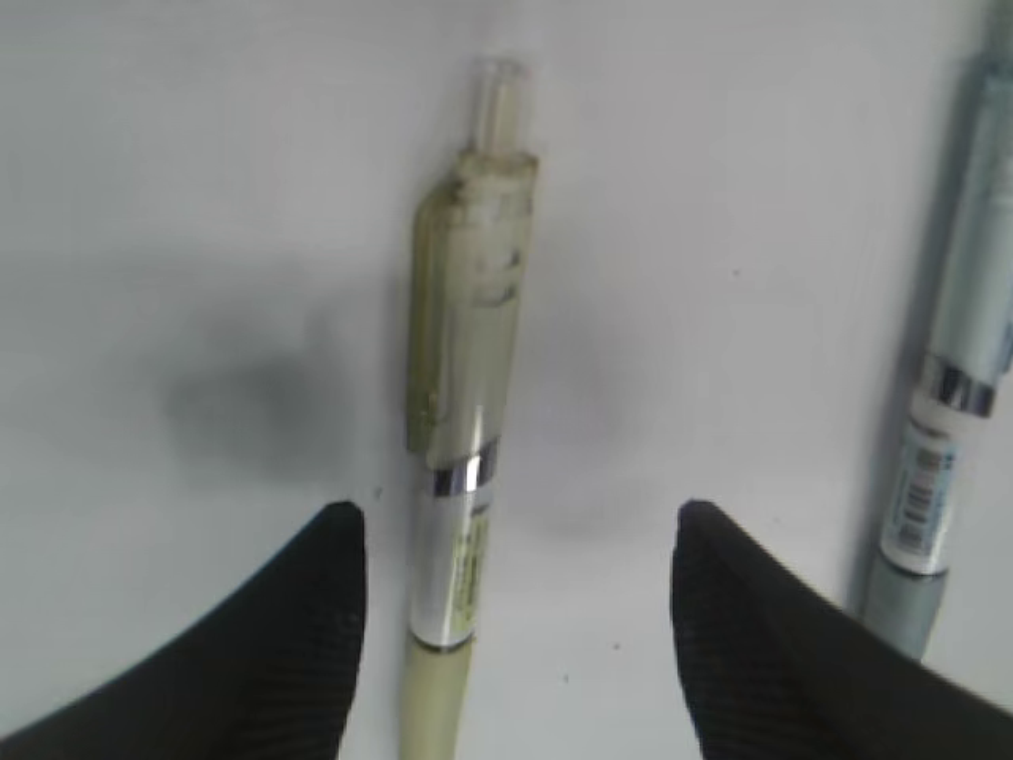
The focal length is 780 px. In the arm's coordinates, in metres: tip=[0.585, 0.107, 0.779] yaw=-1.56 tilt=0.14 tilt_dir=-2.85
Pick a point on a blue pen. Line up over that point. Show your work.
Blue pen: pixel (956, 414)
Spot straight below the gripper: (517, 496)
Error right in the image ~ 0.068 m
Error up in the image ~ 0.019 m
Image right, in the arm's axes = (cos(yaw), sin(yaw)) = (cos(-1.56), sin(-1.56)) = (0.011, -1.000)
Image up, in the arm's axes = (-sin(yaw), cos(yaw)) = (1.000, 0.011)
Move = error right * image right + error up * image up = 0.068 * (0.011, -1.000) + 0.019 * (1.000, 0.011) = (0.020, -0.068) m
Target = tip + move = (0.585, 0.107) + (0.020, -0.068) = (0.605, 0.039) m
Distance to move = sqrt(0.020**2 + (-0.068)**2) = 0.071 m
Lined up already (within 0.02 m)? 0.071 >= 0.02, so no
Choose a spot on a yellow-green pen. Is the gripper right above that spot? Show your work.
Yellow-green pen: pixel (467, 366)
Spot straight below the gripper: (517, 496)
Error right in the image ~ -0.008 m
Error up in the image ~ 0.031 m
Image right, in the arm's axes = (cos(yaw), sin(yaw)) = (cos(-1.56), sin(-1.56)) = (0.011, -1.000)
Image up, in the arm's axes = (-sin(yaw), cos(yaw)) = (1.000, 0.011)
Move = error right * image right + error up * image up = -0.008 * (0.011, -1.000) + 0.031 * (1.000, 0.011) = (0.031, 0.008) m
Target = tip + move = (0.585, 0.107) + (0.031, 0.008) = (0.616, 0.115) m
Distance to move = sqrt(0.031**2 + 0.008**2) = 0.032 m
Lined up (within 0.02 m)? 0.032 >= 0.02, so no
